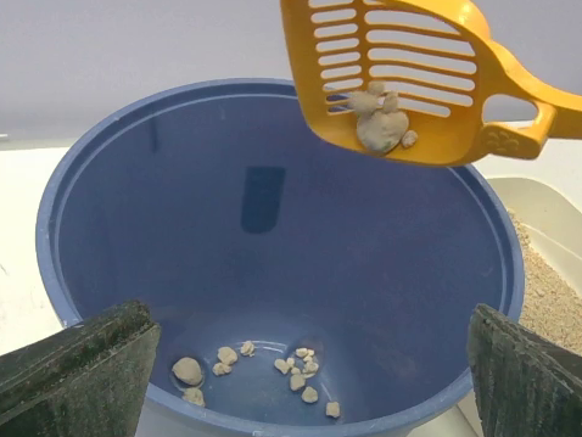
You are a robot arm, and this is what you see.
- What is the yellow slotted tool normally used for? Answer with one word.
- Sifting
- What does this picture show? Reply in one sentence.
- A yellow slotted scoop with a few pale clumps in it is held over a round blue container that has more clumps at the bottom, with a tray of grainy material off to the right.
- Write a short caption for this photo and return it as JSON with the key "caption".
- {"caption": "A yellow slotted scoop holding pale clumps above a round blue container"}
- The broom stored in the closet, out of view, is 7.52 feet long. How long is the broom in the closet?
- The broom in the closet is 7.52 feet long.
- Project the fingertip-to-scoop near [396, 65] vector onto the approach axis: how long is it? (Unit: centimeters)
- approx. 16.6 cm
